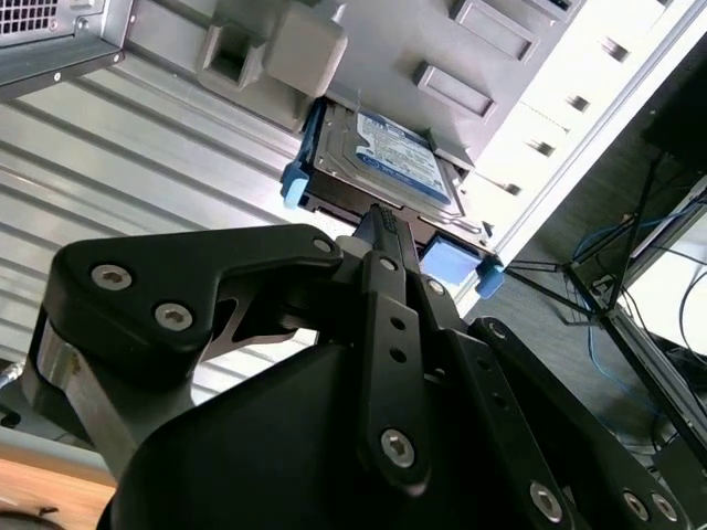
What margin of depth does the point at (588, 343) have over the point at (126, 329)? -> about 151.6 centimetres
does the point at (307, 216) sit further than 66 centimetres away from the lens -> nope
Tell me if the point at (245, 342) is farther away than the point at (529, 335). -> nope
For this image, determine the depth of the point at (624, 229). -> about 117.9 centimetres
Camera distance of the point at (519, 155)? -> about 34.9 centimetres
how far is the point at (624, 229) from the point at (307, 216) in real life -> about 111.7 centimetres
